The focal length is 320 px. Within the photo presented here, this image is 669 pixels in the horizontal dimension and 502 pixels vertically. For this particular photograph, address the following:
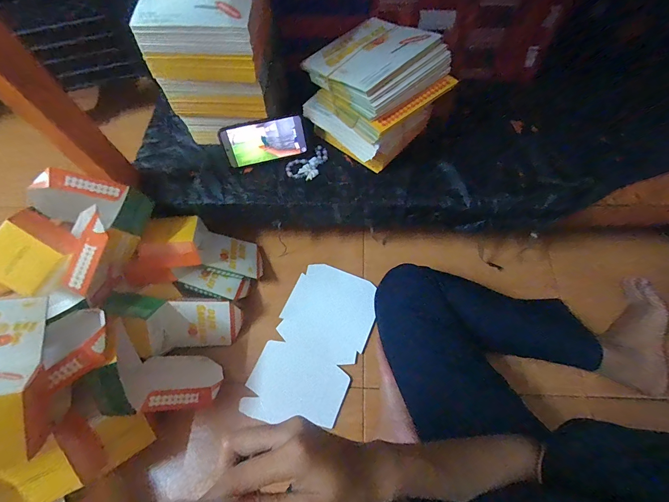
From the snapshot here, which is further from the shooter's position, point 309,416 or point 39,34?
point 39,34

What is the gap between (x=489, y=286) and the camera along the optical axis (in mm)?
710

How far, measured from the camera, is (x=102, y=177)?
1.780ft

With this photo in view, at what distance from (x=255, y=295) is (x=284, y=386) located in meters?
0.194

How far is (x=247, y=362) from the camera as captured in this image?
0.624 m

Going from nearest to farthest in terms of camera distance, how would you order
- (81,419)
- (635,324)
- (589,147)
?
(81,419), (589,147), (635,324)

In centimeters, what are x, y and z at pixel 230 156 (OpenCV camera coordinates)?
(-19.9, -18.1, 62.2)

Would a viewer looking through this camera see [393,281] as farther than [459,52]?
No

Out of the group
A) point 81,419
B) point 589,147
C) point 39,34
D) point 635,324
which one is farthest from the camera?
point 39,34

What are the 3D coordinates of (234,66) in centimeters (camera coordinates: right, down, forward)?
(-15.8, -29.3, 51.6)

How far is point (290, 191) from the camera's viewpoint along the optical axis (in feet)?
2.002

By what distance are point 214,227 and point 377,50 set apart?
43.9 cm

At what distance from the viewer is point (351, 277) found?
686mm

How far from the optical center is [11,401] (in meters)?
0.349

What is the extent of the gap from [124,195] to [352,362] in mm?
503

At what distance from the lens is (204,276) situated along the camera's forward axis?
0.630 meters

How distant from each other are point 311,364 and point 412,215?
0.340 metres

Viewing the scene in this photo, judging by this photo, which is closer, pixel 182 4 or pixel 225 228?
pixel 182 4

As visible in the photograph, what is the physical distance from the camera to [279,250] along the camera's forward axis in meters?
0.724

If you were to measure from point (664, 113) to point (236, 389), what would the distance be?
2.400 feet

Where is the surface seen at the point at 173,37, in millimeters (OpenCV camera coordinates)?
(-241, -319, 485)

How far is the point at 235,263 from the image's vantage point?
0.650 m

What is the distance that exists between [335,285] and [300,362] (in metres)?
0.167
